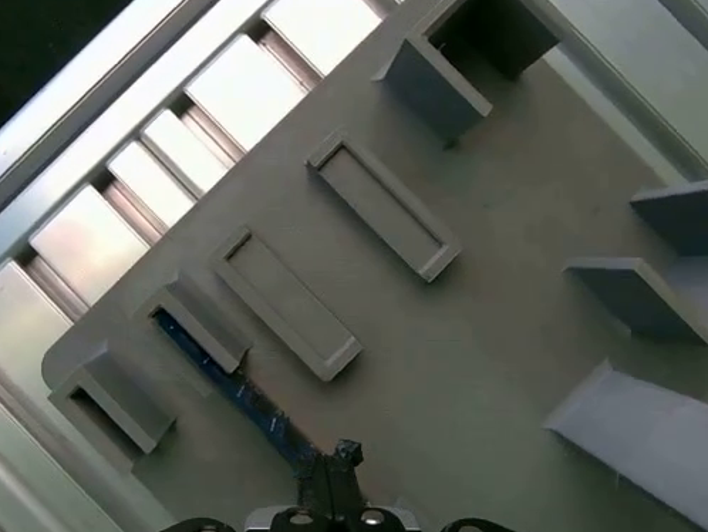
A grasp on the grey holder at pixel [401, 221] requires a jaw opening of about 1.8 cm.
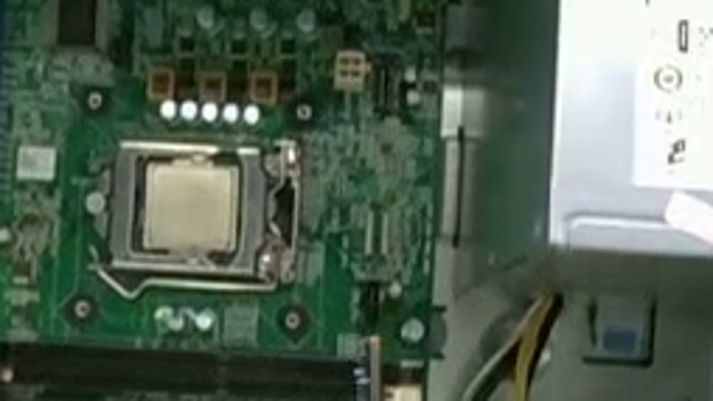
A grasp on the CPU socket requires a jaw opening of about 6.7 cm.
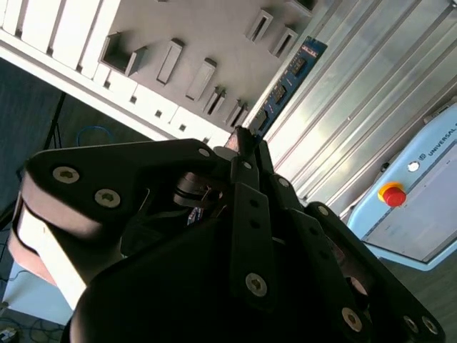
A grasp on the red button requires a jaw opening of about 2.7 cm.
